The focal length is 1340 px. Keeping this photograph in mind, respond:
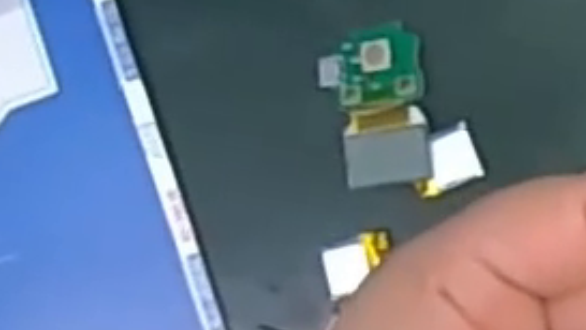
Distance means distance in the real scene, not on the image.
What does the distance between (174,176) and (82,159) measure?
0.02m

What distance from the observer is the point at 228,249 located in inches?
13.50

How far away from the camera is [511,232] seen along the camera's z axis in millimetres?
254

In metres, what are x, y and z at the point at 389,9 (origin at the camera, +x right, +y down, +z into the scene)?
(0.024, -0.039, 0.339)

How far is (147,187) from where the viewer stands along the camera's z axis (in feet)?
1.13

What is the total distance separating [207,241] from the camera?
344 millimetres

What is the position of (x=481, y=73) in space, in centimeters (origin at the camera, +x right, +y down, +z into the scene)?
(4.7, -2.3, 33.0)

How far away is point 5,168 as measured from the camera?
0.36 m

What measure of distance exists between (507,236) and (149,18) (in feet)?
0.44

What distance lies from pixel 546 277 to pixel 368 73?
9.4 cm

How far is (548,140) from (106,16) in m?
0.12

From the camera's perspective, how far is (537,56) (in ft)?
1.07

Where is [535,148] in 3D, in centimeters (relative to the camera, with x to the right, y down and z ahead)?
(5.9, -0.4, 32.2)

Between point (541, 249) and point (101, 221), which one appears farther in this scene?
point (101, 221)

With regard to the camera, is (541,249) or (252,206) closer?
(541,249)

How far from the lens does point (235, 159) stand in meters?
0.34

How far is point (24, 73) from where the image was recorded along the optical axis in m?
0.35

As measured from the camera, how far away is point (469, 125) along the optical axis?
328 mm

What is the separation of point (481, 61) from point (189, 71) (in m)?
0.07
